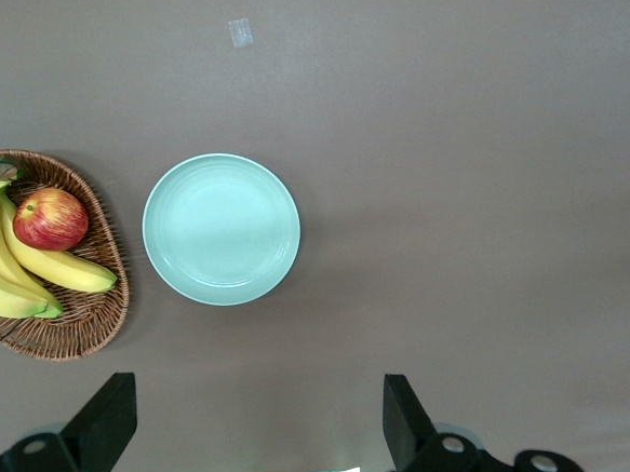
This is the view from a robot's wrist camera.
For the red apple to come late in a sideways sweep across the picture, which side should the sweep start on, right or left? right
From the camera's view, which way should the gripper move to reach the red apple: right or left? left
